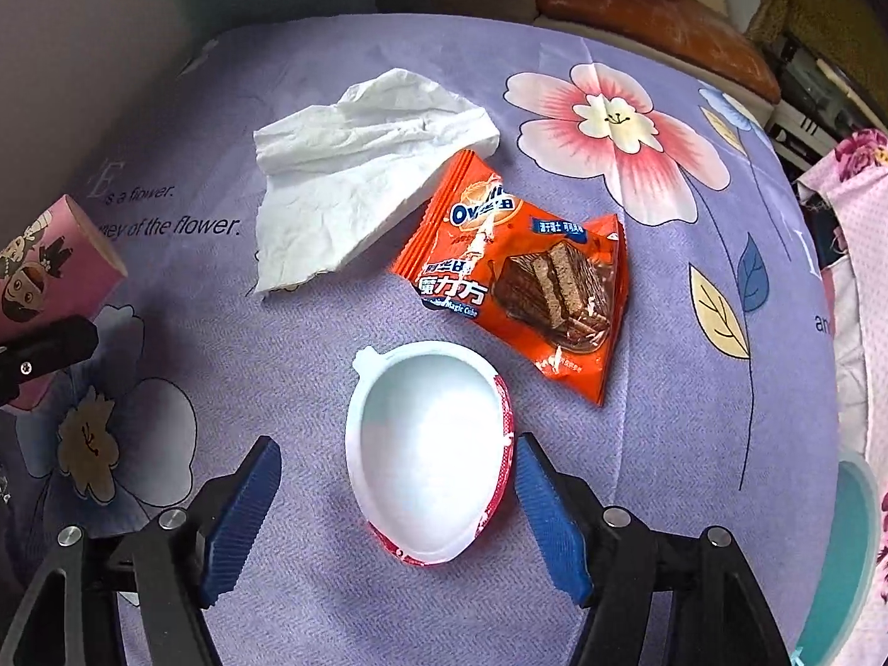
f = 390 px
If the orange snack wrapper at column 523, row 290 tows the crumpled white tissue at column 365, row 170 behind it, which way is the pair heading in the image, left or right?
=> right
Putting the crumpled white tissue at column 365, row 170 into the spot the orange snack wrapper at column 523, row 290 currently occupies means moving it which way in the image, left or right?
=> right
